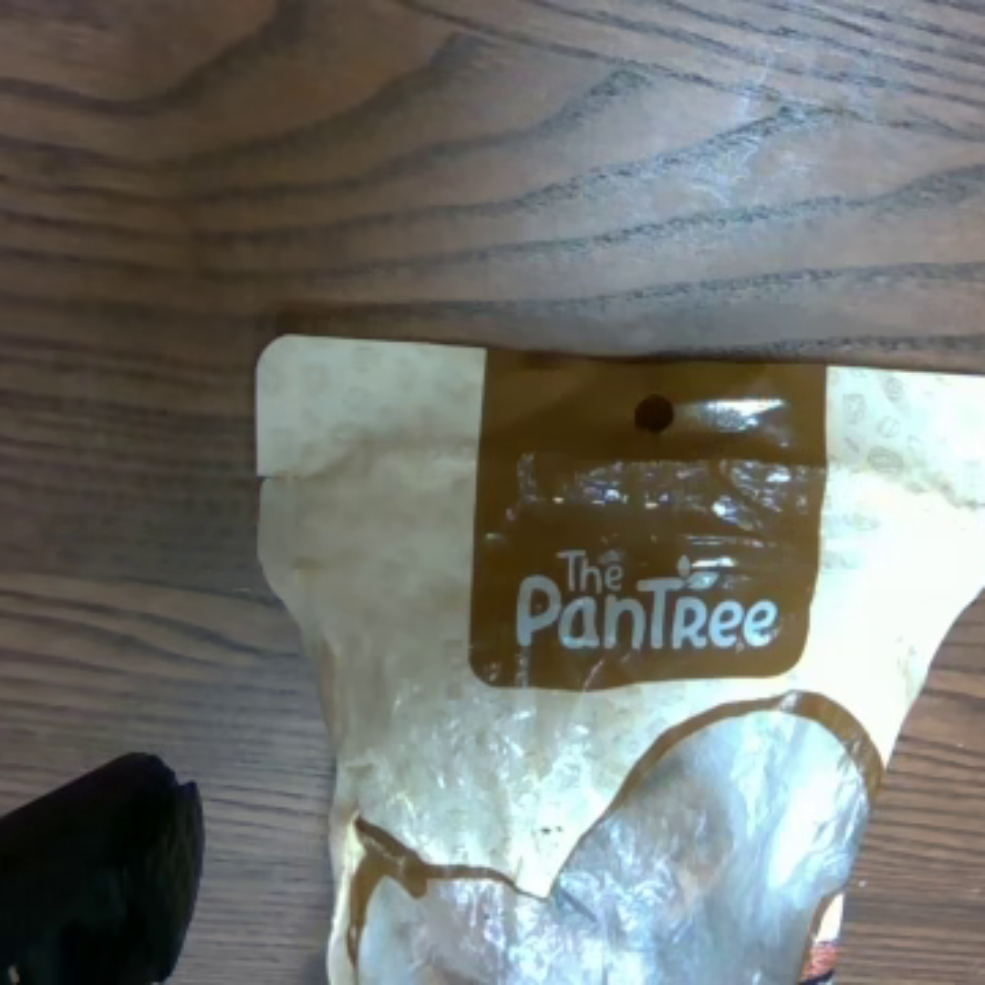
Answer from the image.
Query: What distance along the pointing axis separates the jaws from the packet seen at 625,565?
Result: ~7.9 centimeters
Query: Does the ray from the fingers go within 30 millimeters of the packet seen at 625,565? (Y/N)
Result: Y
